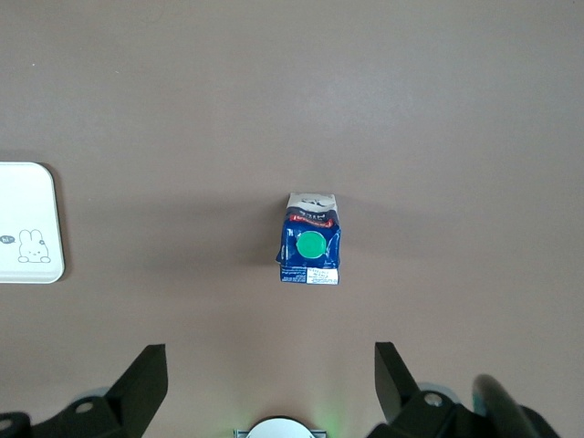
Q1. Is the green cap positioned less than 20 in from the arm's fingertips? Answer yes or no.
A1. yes

